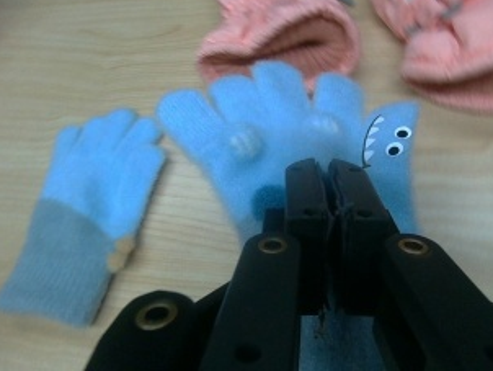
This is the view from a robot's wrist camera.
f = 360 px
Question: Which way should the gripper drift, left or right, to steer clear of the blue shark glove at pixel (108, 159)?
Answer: right

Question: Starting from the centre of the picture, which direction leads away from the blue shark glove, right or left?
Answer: right

